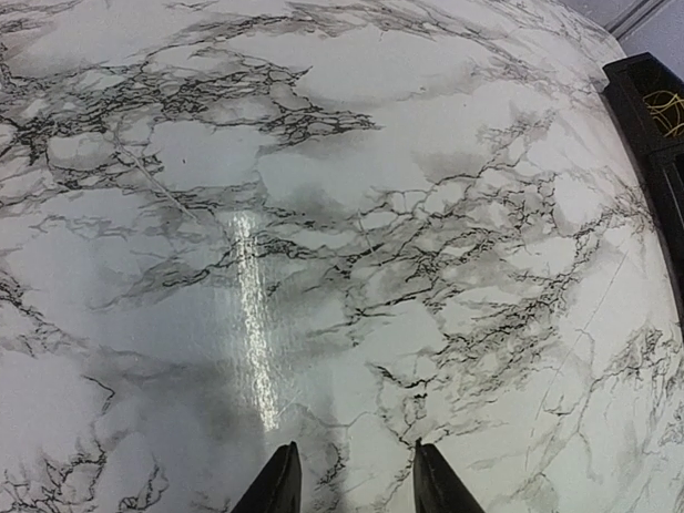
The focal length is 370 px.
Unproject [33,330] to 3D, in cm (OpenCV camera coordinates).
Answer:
(-13.4, 3.1, 12.3)

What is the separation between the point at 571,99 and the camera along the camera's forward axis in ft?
1.006

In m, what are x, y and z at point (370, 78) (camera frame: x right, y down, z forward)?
(0.018, -0.115, 0.222)

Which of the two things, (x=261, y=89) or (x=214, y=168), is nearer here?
(x=214, y=168)

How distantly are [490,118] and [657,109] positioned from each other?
0.299 m

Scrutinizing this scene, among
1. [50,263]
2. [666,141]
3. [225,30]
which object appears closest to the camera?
[50,263]

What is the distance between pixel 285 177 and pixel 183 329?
0.087 metres

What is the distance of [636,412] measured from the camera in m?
0.210

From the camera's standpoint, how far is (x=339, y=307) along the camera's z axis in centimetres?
16.9

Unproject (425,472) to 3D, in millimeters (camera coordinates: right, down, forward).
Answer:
(19, 50, 75)

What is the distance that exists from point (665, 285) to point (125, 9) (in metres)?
0.509

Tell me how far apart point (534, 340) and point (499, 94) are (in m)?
0.190

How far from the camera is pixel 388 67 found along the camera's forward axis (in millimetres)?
230

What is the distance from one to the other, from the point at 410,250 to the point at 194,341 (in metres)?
0.113

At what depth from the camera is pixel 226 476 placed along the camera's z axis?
0.428ft

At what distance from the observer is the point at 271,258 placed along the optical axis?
166mm

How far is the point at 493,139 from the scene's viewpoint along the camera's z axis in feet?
0.786

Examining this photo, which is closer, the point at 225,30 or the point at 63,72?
the point at 63,72

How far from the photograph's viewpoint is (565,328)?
0.208m

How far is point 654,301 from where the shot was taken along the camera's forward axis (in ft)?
0.839

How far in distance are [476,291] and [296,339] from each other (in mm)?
101

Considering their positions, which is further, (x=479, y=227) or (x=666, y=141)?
(x=666, y=141)

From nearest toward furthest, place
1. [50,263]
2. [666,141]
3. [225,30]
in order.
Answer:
[50,263] → [225,30] → [666,141]
